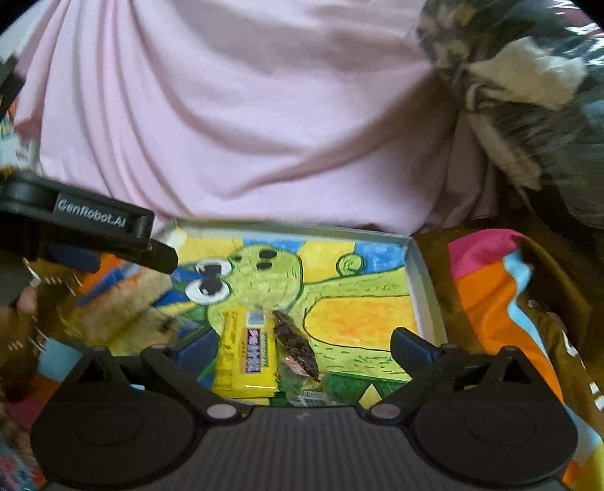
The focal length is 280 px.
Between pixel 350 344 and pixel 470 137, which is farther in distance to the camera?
pixel 470 137

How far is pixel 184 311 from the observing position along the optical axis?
10.90 inches

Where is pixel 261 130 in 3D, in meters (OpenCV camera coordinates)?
(-0.059, -0.182, 0.354)

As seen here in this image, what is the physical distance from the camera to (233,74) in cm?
34.2

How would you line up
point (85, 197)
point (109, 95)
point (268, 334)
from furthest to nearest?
point (109, 95)
point (268, 334)
point (85, 197)

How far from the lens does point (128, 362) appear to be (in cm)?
7.5

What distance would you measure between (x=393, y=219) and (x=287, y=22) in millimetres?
343

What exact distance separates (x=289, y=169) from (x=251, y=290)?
0.177m

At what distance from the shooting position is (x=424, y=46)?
229 mm

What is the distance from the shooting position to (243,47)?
326 mm

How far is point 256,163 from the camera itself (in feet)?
1.214

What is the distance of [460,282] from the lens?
0.248 m

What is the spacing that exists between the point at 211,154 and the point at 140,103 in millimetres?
161

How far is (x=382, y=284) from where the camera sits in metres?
0.314

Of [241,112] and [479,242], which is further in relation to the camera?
[241,112]

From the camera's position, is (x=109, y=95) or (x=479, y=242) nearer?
(x=479, y=242)

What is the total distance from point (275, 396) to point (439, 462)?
0.169 m

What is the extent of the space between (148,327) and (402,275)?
11.26 inches

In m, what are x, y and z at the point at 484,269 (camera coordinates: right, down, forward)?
(0.184, 0.007, 0.243)

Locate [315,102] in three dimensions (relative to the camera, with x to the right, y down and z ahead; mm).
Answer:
(17, -231, 359)

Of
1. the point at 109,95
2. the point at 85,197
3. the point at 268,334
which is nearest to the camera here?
the point at 85,197

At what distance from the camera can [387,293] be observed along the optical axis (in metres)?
0.303

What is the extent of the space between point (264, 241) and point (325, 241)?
3.33 inches
